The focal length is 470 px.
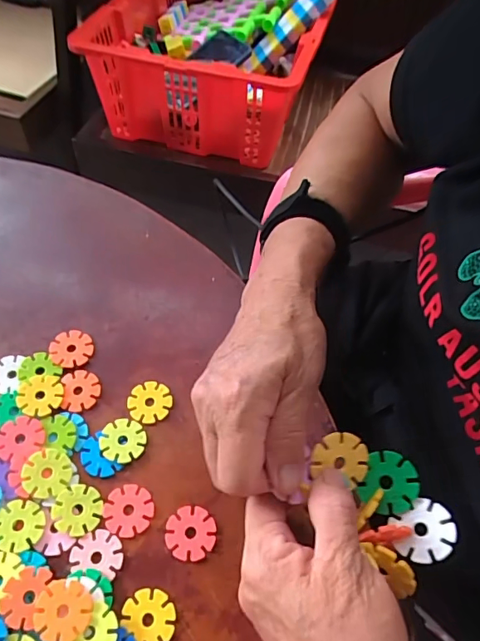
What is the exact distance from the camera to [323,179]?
1.038 ft

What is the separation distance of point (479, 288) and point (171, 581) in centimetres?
24.1

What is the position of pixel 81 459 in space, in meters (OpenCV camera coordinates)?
(-0.109, 0.095, 0.319)

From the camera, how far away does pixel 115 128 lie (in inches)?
31.65

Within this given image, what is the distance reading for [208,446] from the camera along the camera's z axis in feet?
0.783

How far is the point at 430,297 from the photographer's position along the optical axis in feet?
0.848

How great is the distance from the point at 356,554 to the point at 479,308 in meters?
0.129

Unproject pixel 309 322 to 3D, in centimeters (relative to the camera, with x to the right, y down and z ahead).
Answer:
(3.7, 0.2, 25.2)

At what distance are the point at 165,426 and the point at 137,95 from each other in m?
0.584

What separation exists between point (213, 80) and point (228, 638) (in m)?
0.644

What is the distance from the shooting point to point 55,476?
30.6cm

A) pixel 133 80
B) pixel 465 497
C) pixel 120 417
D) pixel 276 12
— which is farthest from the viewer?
pixel 276 12

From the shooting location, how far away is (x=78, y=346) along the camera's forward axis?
0.363 meters

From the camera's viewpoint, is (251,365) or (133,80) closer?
(251,365)

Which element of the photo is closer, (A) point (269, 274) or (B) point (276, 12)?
(A) point (269, 274)

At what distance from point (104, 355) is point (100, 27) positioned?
0.599 m

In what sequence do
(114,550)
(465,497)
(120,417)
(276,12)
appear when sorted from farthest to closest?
(276,12), (120,417), (114,550), (465,497)

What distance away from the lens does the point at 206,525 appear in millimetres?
297

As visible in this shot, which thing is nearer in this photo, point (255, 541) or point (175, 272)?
point (255, 541)

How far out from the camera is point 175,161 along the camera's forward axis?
773 mm

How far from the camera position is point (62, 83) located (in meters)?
0.870

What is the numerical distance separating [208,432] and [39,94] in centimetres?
83.8

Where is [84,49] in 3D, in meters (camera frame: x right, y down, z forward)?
(-0.216, -0.373, 0.666)
